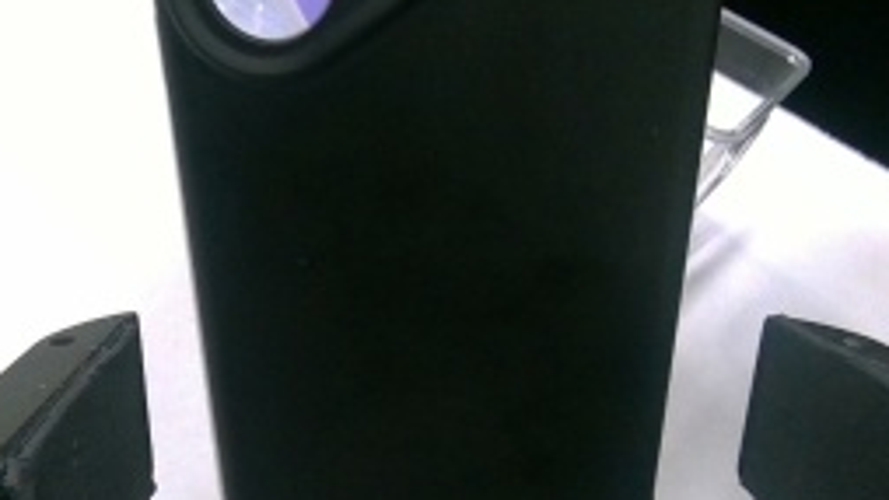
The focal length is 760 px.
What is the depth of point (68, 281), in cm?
22.6
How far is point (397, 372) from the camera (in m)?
0.118
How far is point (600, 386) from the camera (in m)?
0.118
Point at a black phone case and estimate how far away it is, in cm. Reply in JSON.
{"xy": [435, 155], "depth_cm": 10.5}
